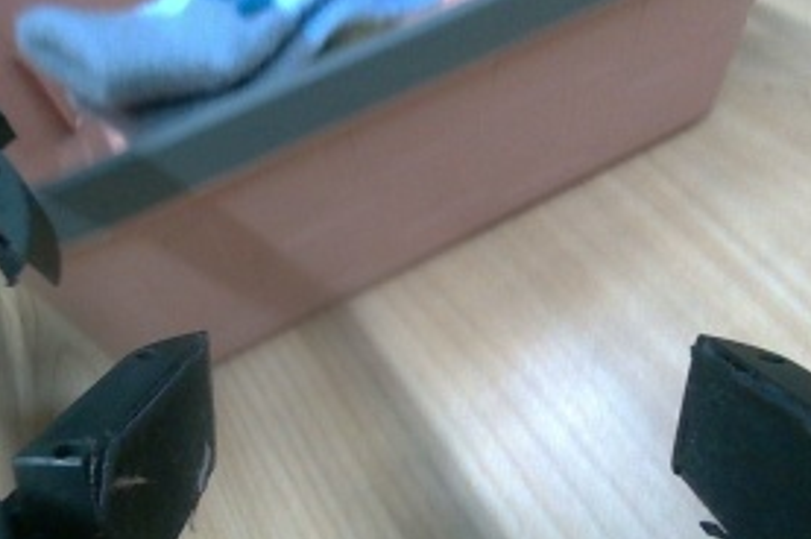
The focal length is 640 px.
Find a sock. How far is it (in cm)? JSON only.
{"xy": [174, 48], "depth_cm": 18.7}
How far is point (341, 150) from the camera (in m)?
0.163
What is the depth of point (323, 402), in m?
0.198
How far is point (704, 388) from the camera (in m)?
0.086
